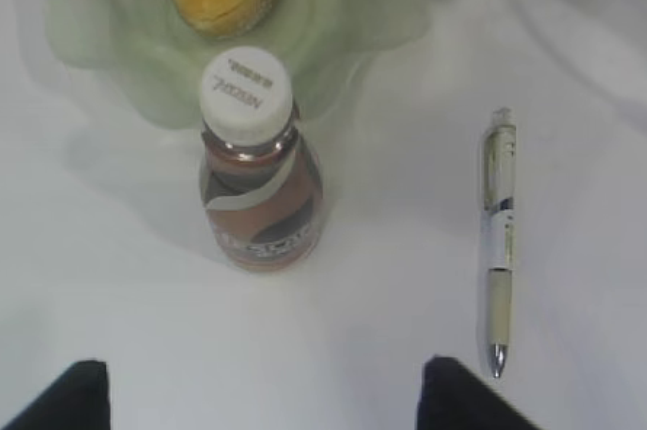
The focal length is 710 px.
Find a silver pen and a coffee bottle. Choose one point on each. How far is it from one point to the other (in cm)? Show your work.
Silver pen: pixel (502, 140), depth ≈ 39.6 cm
Coffee bottle: pixel (259, 173), depth ≈ 27.5 cm
Difference across the image ≈ 13.8 cm
Depth difference = 39.6 − 27.5 = 12.1 cm
Straight-line distance = √(difference across the image² + depth difference²) = √(13.8² + 12.1²) = 18.4 cm
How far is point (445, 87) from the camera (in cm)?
41.7
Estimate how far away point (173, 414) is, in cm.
36.8
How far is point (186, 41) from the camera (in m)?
0.433
